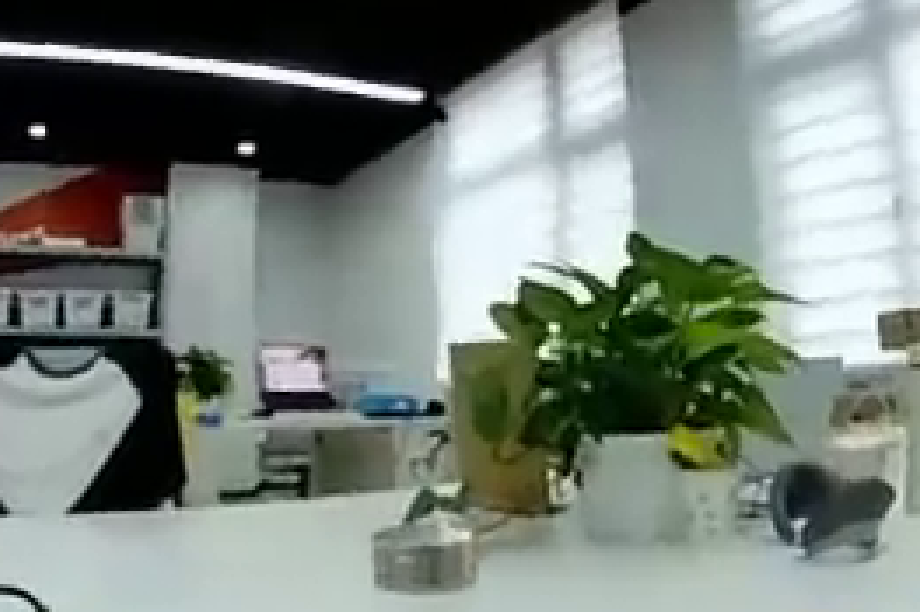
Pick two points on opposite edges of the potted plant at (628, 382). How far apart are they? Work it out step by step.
Physical size ≈ 31.9 cm
Opposite edges: (550, 455), (750, 269)
Size in the image = sqrt((750 - 550)^2 + (455 - 269)^2) = 273 px
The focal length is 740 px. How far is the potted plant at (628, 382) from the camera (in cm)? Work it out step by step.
Distance = focal length * physical size / size in the image = 740 * 31.9 / 273 = 86.5 cm
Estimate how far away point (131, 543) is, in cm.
80.2
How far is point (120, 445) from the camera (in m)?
1.048
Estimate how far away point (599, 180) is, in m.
3.277
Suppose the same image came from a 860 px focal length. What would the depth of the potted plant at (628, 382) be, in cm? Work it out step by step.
Distance = focal length * physical size / size in the image = 860 * 31.9 / 273 = 100.5 cm
